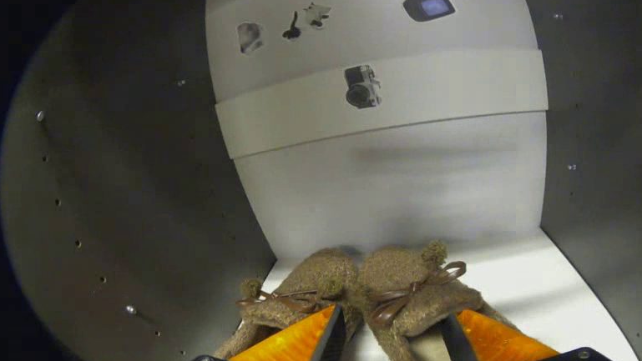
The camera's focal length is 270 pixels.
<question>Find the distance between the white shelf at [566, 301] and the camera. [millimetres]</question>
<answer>131 mm</answer>
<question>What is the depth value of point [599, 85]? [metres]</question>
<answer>0.099 m</answer>
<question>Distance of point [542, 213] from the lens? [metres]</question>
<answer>0.228 m</answer>
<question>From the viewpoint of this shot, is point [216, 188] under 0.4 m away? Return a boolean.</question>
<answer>true</answer>
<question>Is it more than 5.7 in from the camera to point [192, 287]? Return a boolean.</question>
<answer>true</answer>
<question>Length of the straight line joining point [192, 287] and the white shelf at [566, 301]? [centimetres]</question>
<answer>31.7 cm</answer>
